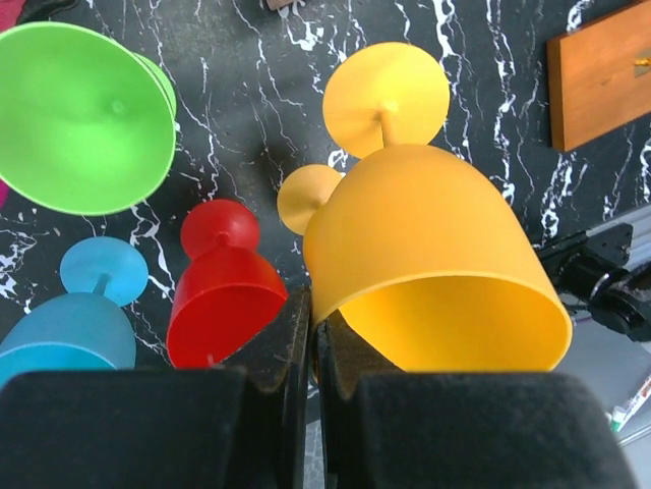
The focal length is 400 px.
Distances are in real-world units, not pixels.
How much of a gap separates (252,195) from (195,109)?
3.55 inches

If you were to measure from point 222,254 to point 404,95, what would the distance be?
15.1cm

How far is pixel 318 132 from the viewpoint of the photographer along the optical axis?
375 mm

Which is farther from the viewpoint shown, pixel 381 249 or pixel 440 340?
pixel 440 340

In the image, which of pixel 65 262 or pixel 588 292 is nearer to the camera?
pixel 65 262

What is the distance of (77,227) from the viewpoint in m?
0.347

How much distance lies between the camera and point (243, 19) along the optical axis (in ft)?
1.047

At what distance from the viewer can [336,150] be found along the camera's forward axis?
387mm

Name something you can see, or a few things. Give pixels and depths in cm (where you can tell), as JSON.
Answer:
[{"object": "orange glass", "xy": [427, 255]}, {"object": "wooden board", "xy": [600, 82], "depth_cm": 41.8}]

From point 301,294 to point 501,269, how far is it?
0.201ft

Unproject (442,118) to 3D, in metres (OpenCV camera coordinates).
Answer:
(0.074, -0.076, 0.236)

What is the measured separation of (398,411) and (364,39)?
378 mm

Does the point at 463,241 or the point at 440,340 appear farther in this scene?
the point at 440,340

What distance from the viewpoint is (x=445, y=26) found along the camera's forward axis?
368 millimetres

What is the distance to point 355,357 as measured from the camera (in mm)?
82

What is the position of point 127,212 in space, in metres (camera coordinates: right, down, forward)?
(-0.170, -0.031, 0.353)

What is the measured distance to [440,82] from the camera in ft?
0.728

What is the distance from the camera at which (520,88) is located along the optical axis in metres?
0.416
